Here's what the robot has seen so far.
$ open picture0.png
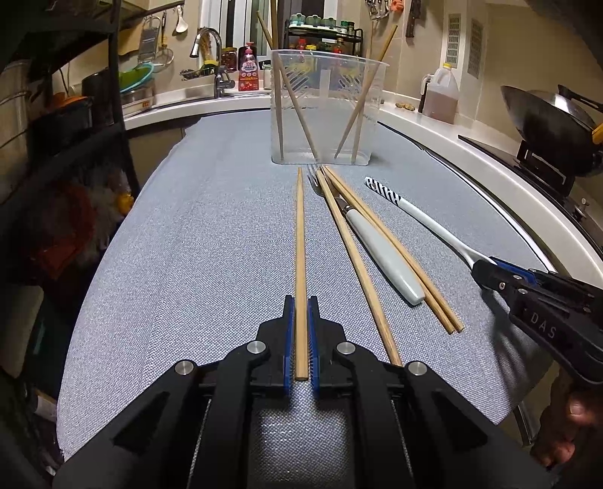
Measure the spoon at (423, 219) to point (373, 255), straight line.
Approximately 8.6 centimetres.
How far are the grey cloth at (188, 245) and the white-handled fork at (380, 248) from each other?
Approximately 14.6 centimetres.
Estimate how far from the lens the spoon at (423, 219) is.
Approximately 20.5 centimetres.
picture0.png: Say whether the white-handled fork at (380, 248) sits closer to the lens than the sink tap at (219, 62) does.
Yep.
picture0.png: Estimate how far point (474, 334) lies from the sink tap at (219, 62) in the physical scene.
Approximately 126.1 centimetres.
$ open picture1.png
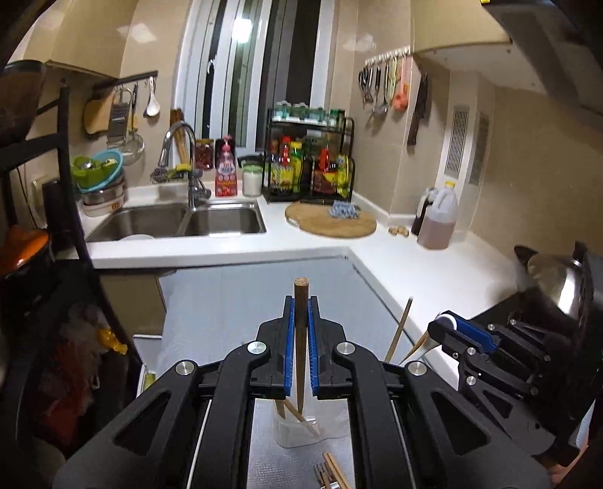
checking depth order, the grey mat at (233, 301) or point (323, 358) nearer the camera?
Point (323, 358).
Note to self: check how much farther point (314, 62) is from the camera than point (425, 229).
Approximately 20.8 centimetres.
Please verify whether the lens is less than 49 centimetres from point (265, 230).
Nope.
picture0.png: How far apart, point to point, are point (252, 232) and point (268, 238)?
Approximately 1.5 centimetres.
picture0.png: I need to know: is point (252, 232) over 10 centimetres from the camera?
Yep.
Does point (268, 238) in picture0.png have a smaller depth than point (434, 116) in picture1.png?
Yep.
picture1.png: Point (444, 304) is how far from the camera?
Approximately 47.1 centimetres.
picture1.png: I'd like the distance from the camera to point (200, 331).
Approximately 41.3 centimetres.
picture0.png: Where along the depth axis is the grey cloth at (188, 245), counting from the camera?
Approximately 16.6 centimetres.
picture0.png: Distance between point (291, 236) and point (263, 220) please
Approximately 3.3 centimetres.
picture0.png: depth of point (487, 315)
Approximately 12.4 centimetres.
